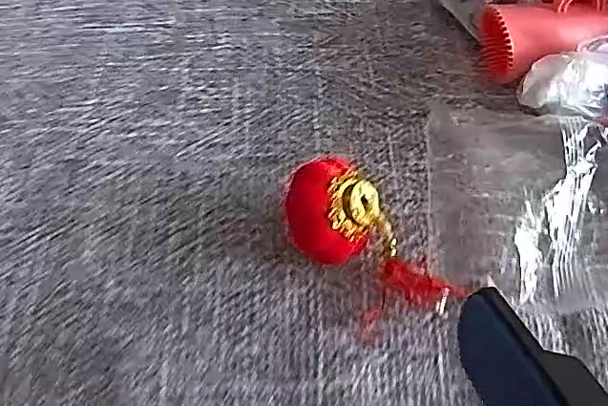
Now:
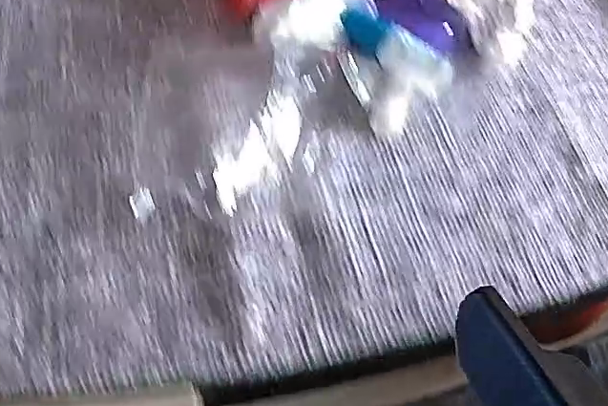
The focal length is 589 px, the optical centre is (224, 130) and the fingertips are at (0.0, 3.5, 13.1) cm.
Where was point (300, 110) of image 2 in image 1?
[570, 193]
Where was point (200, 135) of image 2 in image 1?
[471, 215]
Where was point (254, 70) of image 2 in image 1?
[523, 145]
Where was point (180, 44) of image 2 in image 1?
[443, 110]
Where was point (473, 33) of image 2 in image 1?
out of view
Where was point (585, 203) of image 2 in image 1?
out of view
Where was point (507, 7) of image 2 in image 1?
out of view
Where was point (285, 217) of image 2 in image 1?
[555, 310]
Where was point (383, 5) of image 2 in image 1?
out of view
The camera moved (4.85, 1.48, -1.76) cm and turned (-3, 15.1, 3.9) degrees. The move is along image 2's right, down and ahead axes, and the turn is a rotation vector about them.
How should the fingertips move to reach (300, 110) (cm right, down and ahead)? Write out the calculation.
In image 1: (570, 193)
Lens distortion: too large to triangulate
Estimated depth ≈ 26.6 cm
Right of the camera = (x - centre x) × depth / focal length = (300 - 224) × 26.6 / 589 = 3.4 cm
Down from the camera = (y - centre y) × depth / focal length = (110 - 130) × 26.6 / 589 = -0.9 cm
Offset = (right, down, depth) - fingertips = (3.4, -0.9, 26.6) - (0.0, 3.5, 13.1) = (3.4, -4.4, 13.5) cm
Would the fingertips close on that exact spot? no
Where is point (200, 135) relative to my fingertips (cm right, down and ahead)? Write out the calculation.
In image 1: (471, 215)
Lens distortion: too large to triangulate
Estimated depth ≈ 25.2 cm
Right of the camera = (x - centre x) × depth / focal length = (200 - 224) × 25.2 / 589 = -1.0 cm
Down from the camera = (y - centre y) × depth / focal length = (135 - 130) × 25.2 / 589 = 0.2 cm
Offset = (right, down, depth) - fingertips = (-1.0, 0.2, 25.2) - (0.0, 3.5, 13.1) = (-1.0, -3.3, 12.1) cm
Would the fingertips close on that exact spot? no
